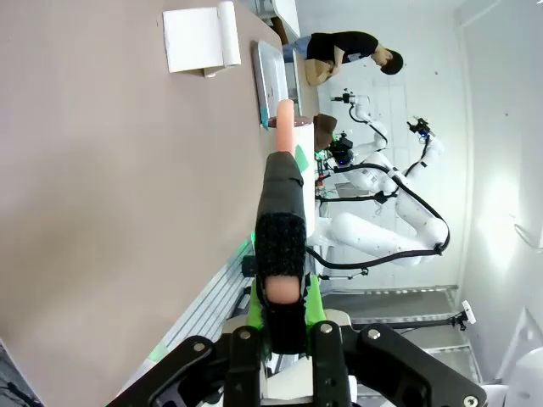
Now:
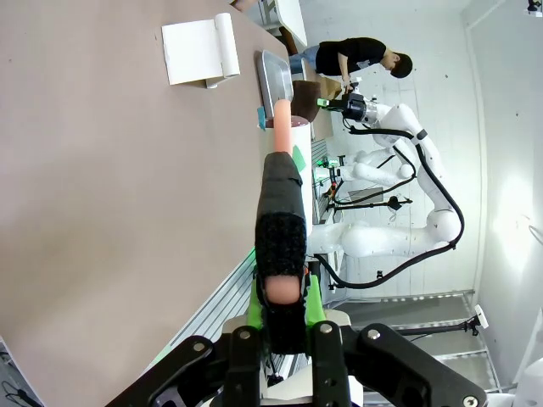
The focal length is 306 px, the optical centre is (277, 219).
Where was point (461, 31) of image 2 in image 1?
[453, 30]
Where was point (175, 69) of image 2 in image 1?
[175, 57]
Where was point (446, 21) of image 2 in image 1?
[439, 19]
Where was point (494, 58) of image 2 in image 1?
[486, 58]
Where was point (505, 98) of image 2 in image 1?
[495, 98]
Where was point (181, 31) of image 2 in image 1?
[183, 18]
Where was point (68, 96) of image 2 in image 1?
[68, 80]
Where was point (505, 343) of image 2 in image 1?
[488, 339]
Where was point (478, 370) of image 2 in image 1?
[460, 364]
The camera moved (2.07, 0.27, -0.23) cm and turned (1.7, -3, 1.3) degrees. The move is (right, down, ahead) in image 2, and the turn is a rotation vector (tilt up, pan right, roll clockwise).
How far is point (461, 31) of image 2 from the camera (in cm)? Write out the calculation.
In image 1: (453, 30)
Lens distortion: too large to triangulate
Depth ≈ 283.3 cm
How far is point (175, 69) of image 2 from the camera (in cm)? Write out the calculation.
In image 1: (175, 57)
Lens distortion: too large to triangulate
Depth ≈ 41.7 cm
